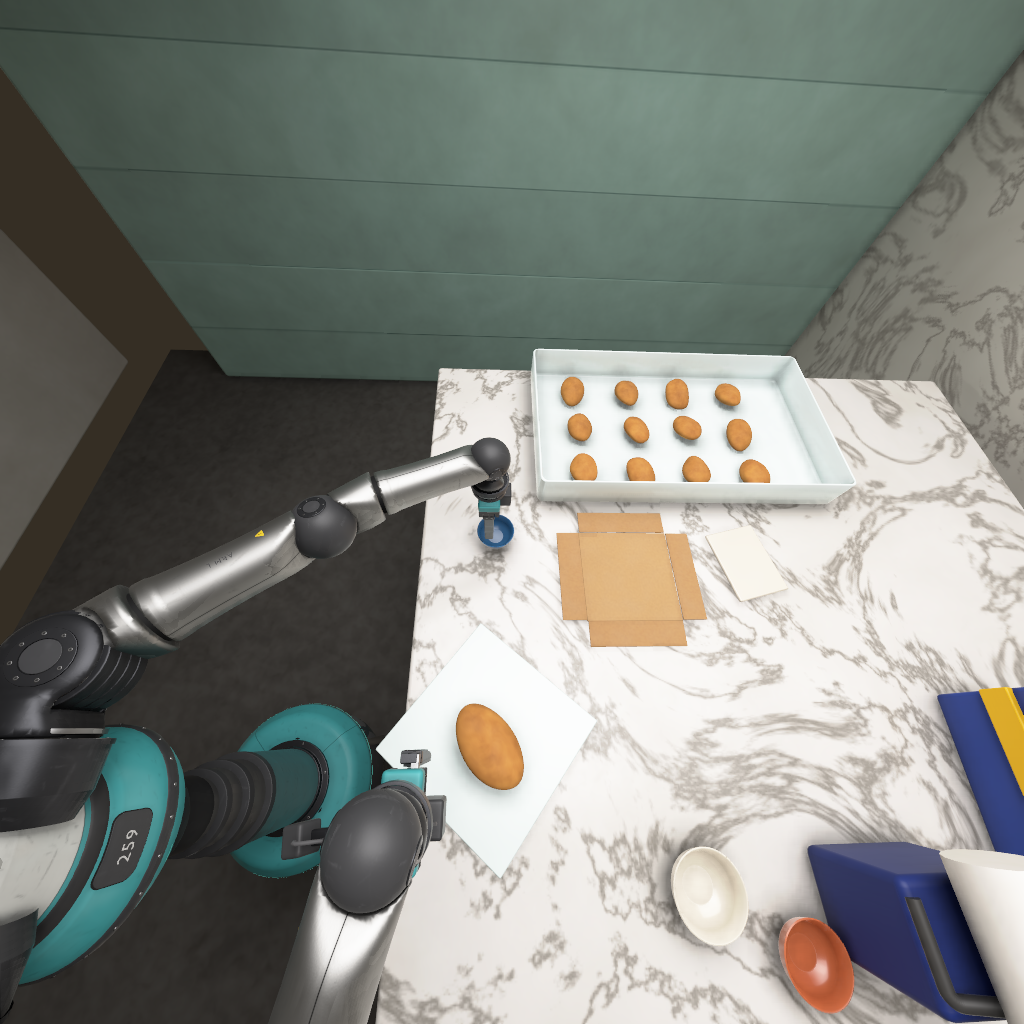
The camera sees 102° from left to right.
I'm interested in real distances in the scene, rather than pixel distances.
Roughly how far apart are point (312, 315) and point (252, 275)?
0.245 metres

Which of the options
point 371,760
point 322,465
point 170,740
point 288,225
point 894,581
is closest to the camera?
point 894,581

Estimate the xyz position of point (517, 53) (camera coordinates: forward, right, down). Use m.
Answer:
(1.124, 0.015, -1.265)

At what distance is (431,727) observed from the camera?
0.723 m

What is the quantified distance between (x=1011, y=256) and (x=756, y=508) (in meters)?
1.108

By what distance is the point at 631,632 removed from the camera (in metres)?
0.820

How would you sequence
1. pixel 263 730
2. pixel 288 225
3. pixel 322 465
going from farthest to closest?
pixel 322 465, pixel 288 225, pixel 263 730

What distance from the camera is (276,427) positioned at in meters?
1.982

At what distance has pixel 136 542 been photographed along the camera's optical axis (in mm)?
1668

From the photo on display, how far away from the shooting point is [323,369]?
2.080m

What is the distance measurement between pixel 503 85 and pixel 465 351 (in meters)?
0.954

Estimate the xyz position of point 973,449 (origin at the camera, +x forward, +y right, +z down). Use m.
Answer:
(1.107, 1.254, -0.170)

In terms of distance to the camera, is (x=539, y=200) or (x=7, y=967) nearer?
(x=7, y=967)

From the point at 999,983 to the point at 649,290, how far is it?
1.948 metres

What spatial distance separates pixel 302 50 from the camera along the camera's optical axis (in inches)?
43.79

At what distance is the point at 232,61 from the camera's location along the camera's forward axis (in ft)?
3.702

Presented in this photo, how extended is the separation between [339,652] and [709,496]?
53.11 inches

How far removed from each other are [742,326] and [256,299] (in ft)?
7.128

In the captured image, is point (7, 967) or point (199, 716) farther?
point (199, 716)

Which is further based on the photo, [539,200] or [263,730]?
[539,200]

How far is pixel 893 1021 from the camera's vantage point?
1.904ft

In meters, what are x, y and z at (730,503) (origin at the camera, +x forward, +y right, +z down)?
(0.985, 0.528, -0.021)

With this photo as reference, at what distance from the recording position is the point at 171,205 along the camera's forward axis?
4.692ft
